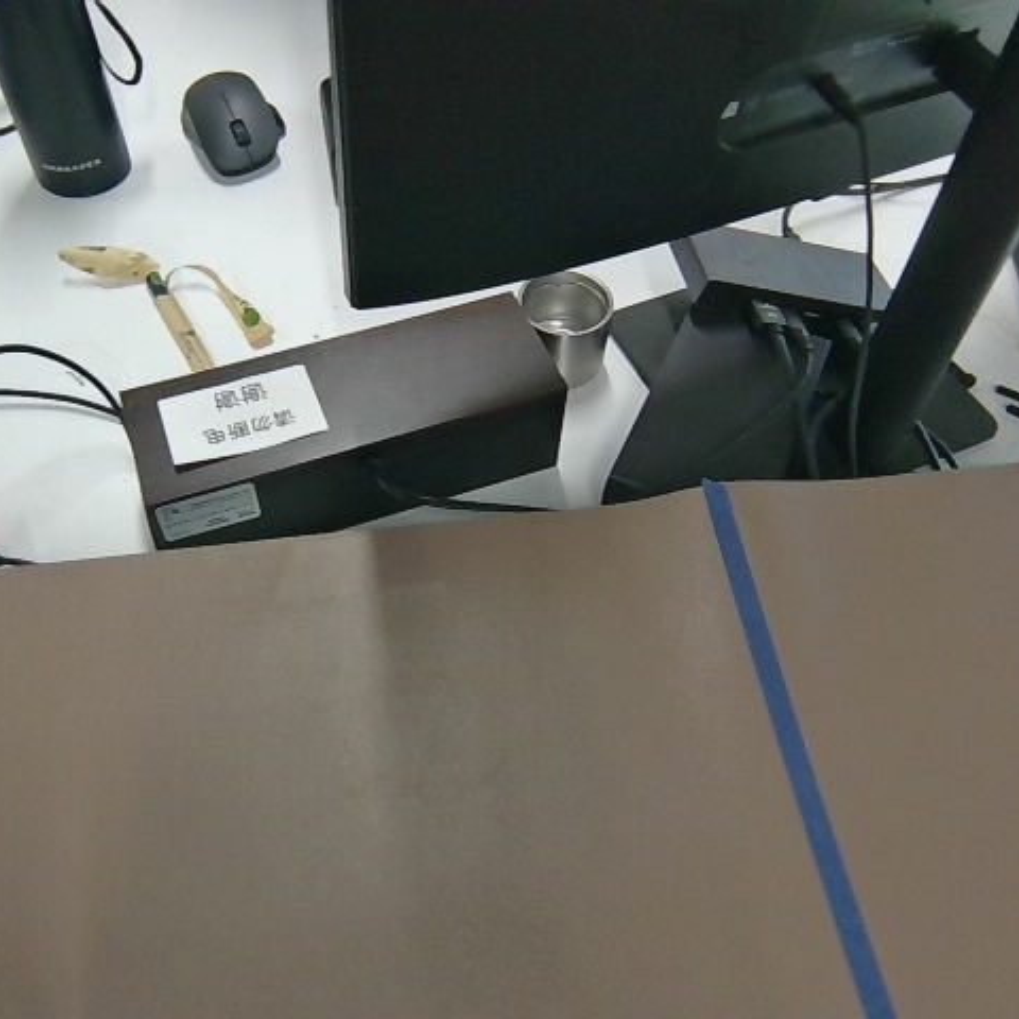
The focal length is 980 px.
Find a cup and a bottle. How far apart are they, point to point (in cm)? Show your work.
Cup: pixel (567, 306), depth ≈ 59.4 cm
Bottle: pixel (39, 41), depth ≈ 63.0 cm
Gap across the image ≈ 37.9 cm
Depth gap = 63.0 − 59.4 = 3.6 cm
Distance = √(gap across the image² + depth gap²) = √(37.9² + 3.6²) = 38.1 cm
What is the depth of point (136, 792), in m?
0.363
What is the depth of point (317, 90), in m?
0.801
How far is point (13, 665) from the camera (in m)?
0.392
